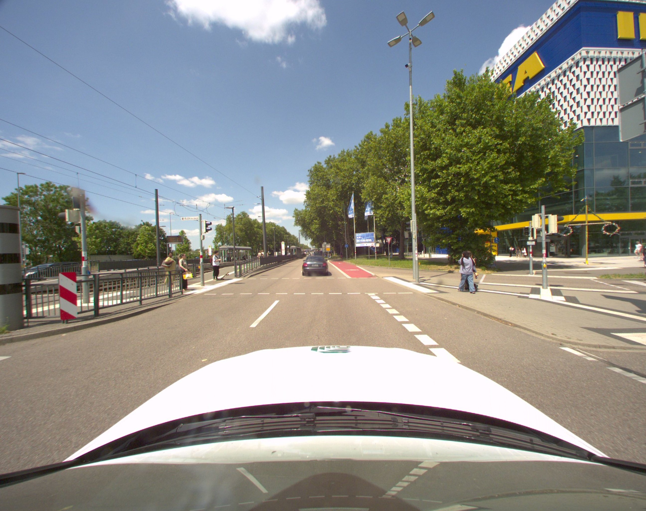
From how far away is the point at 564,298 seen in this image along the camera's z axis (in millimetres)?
8015

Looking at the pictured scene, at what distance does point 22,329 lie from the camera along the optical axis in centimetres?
484

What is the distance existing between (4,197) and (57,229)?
24.6 feet

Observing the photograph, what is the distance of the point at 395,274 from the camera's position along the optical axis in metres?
16.1

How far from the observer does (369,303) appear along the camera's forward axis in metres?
7.39

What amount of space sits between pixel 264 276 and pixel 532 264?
2653cm

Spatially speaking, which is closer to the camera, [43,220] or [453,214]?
[453,214]

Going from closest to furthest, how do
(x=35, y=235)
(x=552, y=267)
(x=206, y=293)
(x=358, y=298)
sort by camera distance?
(x=358, y=298), (x=206, y=293), (x=552, y=267), (x=35, y=235)

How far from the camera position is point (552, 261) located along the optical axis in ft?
89.3

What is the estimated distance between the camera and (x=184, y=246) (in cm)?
6309

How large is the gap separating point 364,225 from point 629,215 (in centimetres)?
3556

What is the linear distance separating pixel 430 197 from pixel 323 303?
66.9ft

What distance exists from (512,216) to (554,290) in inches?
498

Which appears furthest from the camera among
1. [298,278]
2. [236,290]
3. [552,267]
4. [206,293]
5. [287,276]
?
[552,267]

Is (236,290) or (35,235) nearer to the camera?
(236,290)

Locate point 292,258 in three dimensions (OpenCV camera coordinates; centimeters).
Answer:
(-740, 95, 5103)

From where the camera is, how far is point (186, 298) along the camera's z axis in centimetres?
838

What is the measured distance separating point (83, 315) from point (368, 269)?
63.2ft

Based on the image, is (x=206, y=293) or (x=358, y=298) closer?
(x=358, y=298)

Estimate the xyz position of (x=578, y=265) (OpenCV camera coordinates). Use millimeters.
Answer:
(22962, 1018, 22133)

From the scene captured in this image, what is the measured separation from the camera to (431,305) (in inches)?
275

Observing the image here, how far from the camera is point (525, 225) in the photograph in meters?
34.9

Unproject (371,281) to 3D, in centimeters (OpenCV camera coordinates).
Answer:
(240, 146, 1330)
